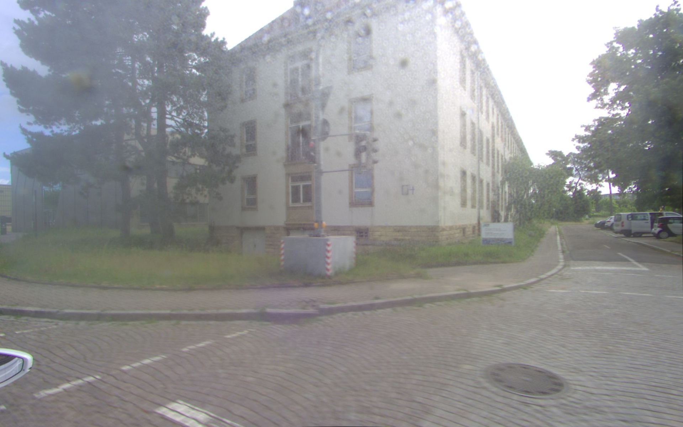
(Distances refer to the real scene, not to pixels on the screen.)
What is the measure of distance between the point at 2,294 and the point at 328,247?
22.6 ft

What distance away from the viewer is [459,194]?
65.7ft

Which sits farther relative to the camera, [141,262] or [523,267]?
[523,267]

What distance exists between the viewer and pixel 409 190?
17.4m

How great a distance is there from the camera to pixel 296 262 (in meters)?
8.54

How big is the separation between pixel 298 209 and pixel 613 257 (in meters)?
15.2

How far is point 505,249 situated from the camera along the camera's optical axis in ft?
43.7

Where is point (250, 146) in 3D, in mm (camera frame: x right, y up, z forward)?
(-6781, 5249, 25796)

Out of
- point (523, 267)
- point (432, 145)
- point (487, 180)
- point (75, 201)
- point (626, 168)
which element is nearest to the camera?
point (523, 267)

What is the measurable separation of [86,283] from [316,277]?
527cm

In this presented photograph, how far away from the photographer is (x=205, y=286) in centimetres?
774

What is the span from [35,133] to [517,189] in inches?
1440

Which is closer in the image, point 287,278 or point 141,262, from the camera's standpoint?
point 287,278

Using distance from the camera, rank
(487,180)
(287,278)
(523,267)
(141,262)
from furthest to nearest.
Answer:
1. (487,180)
2. (523,267)
3. (141,262)
4. (287,278)

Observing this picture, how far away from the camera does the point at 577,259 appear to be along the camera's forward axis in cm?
1330

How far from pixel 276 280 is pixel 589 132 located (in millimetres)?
23138

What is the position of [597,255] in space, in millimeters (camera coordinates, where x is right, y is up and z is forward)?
(10355, -1393, 14172)

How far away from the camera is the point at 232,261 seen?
9105 mm

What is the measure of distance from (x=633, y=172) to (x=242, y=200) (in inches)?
928

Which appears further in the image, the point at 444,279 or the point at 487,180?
the point at 487,180

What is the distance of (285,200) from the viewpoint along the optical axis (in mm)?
21625

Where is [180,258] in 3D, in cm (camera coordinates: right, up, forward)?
(-483, -110, 1043)

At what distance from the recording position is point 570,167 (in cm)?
7329
